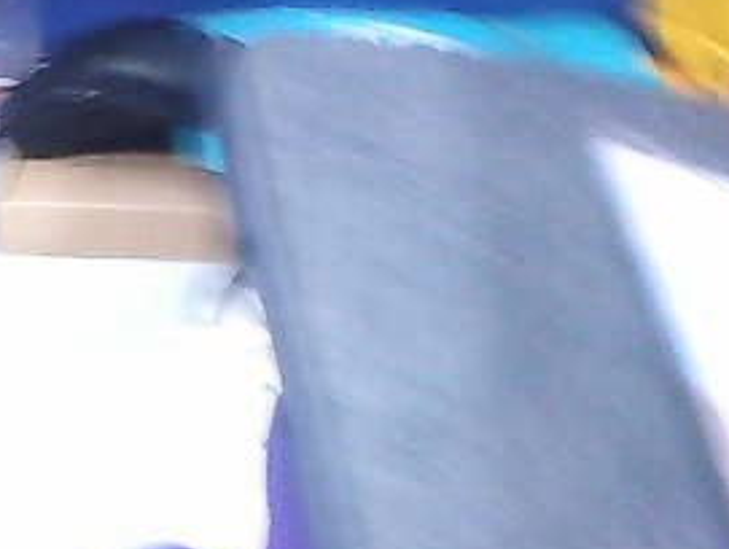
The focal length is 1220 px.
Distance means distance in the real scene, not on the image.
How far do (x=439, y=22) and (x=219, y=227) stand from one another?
0.202 m

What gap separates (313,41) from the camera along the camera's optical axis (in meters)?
0.434

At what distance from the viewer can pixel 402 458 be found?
29.2 cm

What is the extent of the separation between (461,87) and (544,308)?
0.110 m

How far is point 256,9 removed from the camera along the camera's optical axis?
0.652m

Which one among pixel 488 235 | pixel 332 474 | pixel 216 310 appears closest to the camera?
pixel 332 474

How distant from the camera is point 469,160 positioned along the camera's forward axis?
39.0 centimetres

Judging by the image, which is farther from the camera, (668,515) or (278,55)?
(278,55)

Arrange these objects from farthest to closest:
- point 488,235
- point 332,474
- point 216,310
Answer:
point 216,310 > point 488,235 > point 332,474

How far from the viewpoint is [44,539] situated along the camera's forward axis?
39.3 cm

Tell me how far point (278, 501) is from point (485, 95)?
0.598 ft

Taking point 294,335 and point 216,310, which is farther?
point 216,310

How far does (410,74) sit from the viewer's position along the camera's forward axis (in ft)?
1.395

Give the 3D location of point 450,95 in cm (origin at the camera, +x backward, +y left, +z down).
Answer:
(-41.8, -2.9, -6.1)

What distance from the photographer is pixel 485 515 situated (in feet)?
0.929

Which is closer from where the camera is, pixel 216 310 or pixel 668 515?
pixel 668 515

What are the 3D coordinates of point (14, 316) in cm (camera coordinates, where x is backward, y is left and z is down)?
(-49.2, 14.2, 1.8)

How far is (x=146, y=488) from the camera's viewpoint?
1.365 feet

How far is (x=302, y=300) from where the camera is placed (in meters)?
0.330

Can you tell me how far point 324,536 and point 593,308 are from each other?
10.7 cm

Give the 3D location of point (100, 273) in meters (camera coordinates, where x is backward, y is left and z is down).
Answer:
(-0.521, 0.113, 0.000)

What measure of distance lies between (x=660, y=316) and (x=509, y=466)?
0.074m

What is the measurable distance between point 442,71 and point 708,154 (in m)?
0.093
